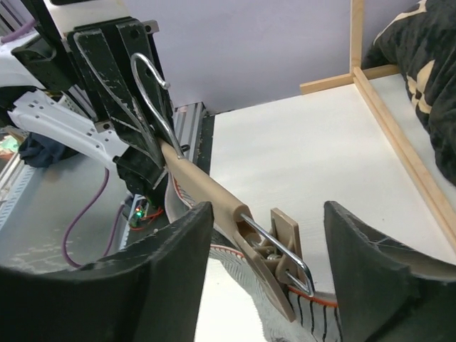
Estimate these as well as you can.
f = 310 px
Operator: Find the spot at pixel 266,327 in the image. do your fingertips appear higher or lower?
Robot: Higher.
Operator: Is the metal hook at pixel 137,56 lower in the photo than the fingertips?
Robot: No.
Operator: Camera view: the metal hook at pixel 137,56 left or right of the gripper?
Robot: Left.
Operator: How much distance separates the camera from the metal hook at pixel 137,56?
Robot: 262 millimeters.
